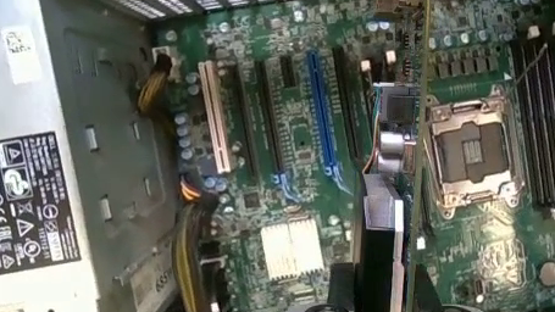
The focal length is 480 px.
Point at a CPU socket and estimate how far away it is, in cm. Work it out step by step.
Position in the image: (472, 144)
Opposite edges: (464, 103), (481, 201)
Size in the image = sqrt((481 - 464)^2 + (201 - 103)^2) = 99 px
Actual size: about 8.1 cm
Distance from the camera = focal length * actual size / size in the image = 480 * 8.1 / 99 = 39.3 cm
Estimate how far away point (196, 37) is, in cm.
37.1
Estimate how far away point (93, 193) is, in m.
0.249
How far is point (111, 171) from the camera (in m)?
0.274
